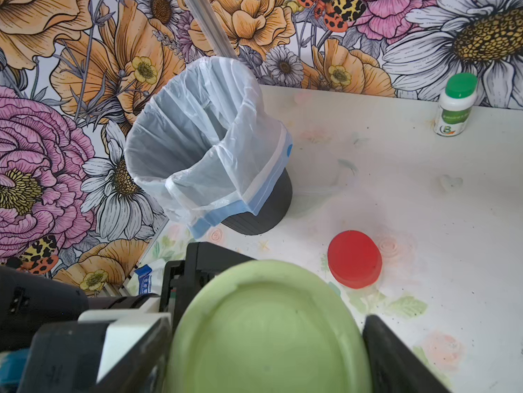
Teleop check — nudging the hand 12 in forward, would it still be short of the red lid? no
Is the red lid leftward or rightward of the gripper? right
